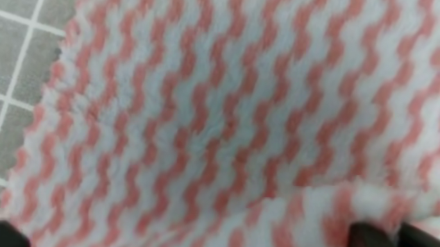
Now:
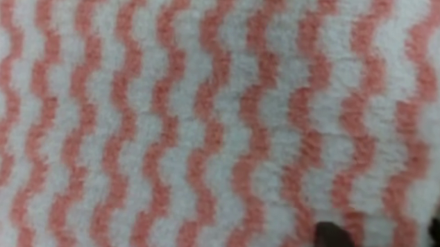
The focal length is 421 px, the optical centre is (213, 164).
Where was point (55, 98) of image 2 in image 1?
[211, 18]
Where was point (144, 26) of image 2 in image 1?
out of view
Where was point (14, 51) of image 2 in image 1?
out of view
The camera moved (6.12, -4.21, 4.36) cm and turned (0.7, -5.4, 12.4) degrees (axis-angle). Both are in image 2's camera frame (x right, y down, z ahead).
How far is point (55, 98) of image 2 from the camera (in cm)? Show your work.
Same point in image 1: (211, 18)
Lens distortion: small
Without the rotation = (211, 18) rotated by (-0.7, 5.4, -12.4) degrees = (220, 23)
Disparity in x = 220 - 55 = 165 px
Pixels from centre = 220 - 213 = 7 px
Depth = (focal length * move right - pixels from centre * move ahead) / disparity = (421 * 6.12 - 7 * 4.36) / 165 = (2576.52 - 30.52) / 165 = 2546 / 165 = 15.4 cm
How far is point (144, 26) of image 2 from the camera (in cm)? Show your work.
Same point in image 1: out of view, so can't triangulate
Estimated depth ≈ 14.6 cm
